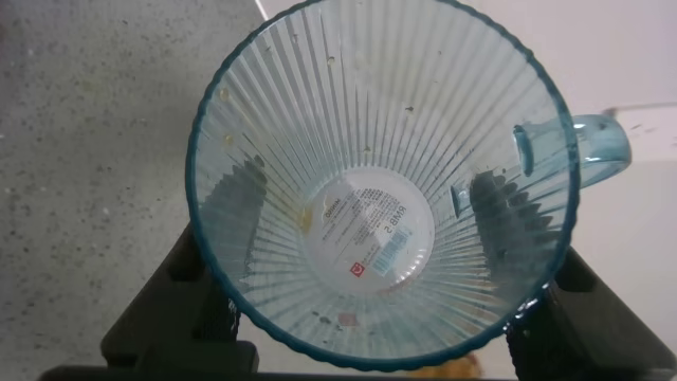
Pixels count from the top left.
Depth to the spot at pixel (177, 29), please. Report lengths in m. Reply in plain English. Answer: 0.322 meters.
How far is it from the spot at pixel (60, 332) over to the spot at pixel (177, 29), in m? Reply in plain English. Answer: Approximately 0.270 meters.
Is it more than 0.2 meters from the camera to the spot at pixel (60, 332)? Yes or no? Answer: Yes.
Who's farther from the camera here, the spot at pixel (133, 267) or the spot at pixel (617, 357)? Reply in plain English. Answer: That would be the spot at pixel (133, 267).
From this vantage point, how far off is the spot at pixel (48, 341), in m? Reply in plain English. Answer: Its depth is about 0.230 meters.
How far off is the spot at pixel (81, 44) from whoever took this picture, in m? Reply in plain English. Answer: About 0.249 meters from the camera.
